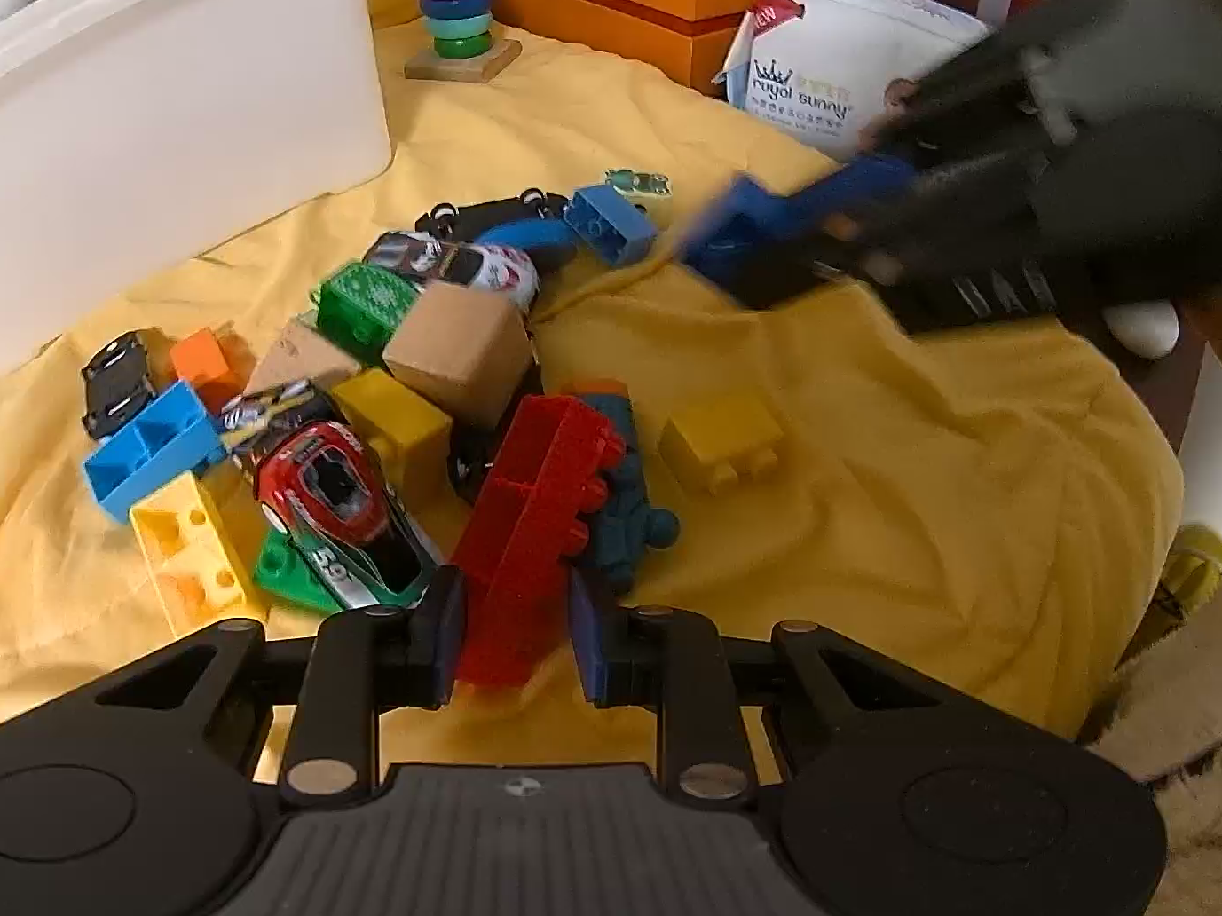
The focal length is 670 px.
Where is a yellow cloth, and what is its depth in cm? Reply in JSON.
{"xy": [872, 512], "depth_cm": 18.0}
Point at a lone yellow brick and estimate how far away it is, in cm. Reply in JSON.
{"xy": [721, 441], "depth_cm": 18.6}
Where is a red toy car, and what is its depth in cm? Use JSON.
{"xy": [331, 503], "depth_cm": 16.0}
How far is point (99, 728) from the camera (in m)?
0.06
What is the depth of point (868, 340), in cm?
21.8
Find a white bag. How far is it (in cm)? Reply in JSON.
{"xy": [846, 59], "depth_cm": 25.0}
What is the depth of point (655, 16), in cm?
32.9
